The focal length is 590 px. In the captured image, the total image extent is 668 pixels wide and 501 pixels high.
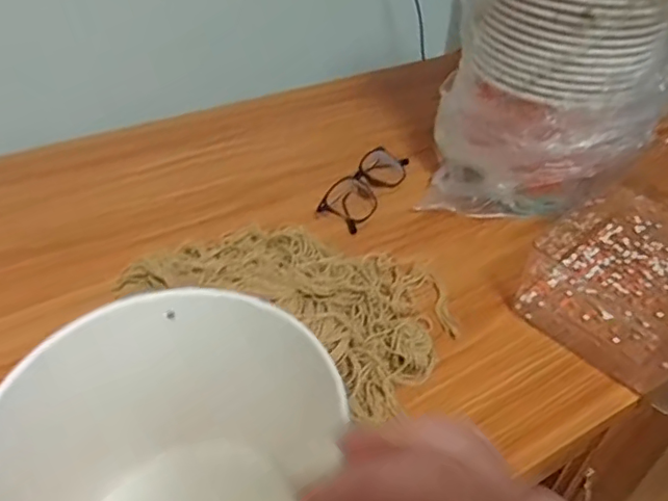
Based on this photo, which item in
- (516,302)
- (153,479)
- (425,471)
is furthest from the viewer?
(516,302)

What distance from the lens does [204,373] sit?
324 mm

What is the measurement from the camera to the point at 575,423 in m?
0.444

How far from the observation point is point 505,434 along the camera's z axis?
1.417 feet

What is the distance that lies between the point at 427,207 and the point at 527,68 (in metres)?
0.165

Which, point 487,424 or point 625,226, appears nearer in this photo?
point 487,424

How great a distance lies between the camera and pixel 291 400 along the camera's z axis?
31.7 centimetres

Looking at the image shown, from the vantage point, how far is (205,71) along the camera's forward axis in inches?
47.86

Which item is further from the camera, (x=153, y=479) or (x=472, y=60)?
(x=472, y=60)

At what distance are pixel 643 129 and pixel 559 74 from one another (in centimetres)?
9.7

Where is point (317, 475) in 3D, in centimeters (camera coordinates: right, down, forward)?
(-0.8, 11.8, 30.8)

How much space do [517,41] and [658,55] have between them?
11.6cm

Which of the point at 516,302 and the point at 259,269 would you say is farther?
the point at 516,302

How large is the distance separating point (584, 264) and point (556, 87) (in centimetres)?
16.5

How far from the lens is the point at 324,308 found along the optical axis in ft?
1.448

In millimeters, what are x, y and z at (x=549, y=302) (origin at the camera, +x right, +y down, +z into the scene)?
(187, 45, 508)

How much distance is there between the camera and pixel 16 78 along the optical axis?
1.045m

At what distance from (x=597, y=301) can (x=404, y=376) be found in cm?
19.5

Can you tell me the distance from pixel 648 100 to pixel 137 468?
0.496 m

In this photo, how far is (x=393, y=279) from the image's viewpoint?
20.60 inches

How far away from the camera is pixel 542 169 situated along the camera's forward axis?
55.0 cm

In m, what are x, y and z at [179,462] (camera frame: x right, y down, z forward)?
(-0.083, 0.113, 0.314)

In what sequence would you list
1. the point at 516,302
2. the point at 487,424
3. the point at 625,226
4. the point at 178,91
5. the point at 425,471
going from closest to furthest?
1. the point at 425,471
2. the point at 487,424
3. the point at 516,302
4. the point at 625,226
5. the point at 178,91
